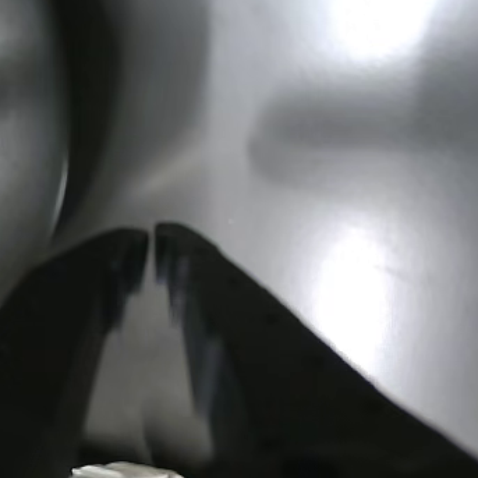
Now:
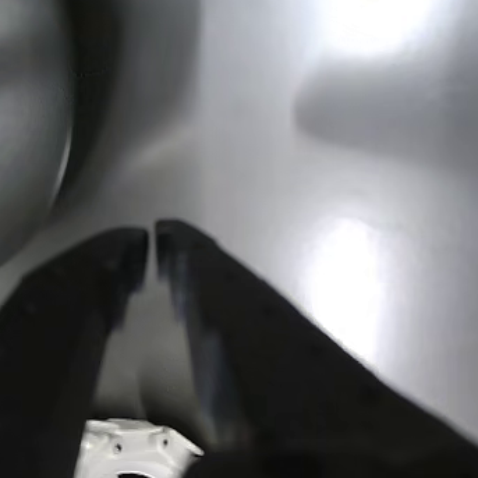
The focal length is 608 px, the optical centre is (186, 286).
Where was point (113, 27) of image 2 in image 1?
[112, 46]
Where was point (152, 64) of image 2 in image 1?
[156, 90]
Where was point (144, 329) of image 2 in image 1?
[148, 371]
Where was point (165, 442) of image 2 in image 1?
out of view
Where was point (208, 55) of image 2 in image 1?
[219, 81]
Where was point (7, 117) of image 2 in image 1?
out of view
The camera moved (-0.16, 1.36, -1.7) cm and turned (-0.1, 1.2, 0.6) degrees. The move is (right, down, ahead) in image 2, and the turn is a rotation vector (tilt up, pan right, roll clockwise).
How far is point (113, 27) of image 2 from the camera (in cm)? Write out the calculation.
Match in image 1: (112, 46)
Lens distortion: too large to triangulate
Depth ≈ 16.6 cm
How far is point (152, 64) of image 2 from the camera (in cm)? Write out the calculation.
Match in image 1: (156, 90)
Lens distortion: too large to triangulate
Depth ≈ 16.6 cm
